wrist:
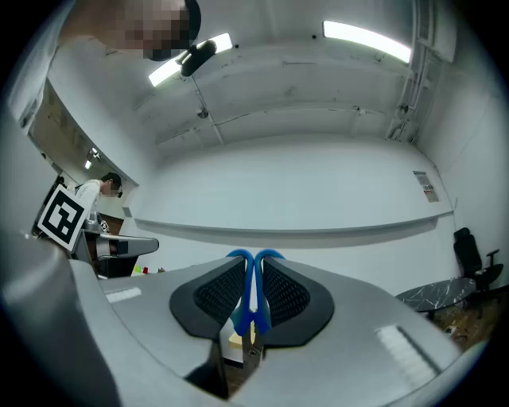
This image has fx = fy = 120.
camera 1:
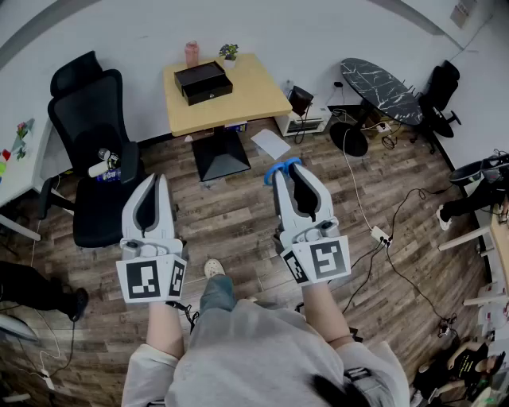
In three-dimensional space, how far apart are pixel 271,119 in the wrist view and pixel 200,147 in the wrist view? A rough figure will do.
1.5 m
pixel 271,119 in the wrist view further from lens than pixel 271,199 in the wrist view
yes
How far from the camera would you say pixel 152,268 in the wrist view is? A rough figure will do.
1.3 m
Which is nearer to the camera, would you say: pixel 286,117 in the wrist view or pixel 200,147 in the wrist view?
pixel 286,117 in the wrist view
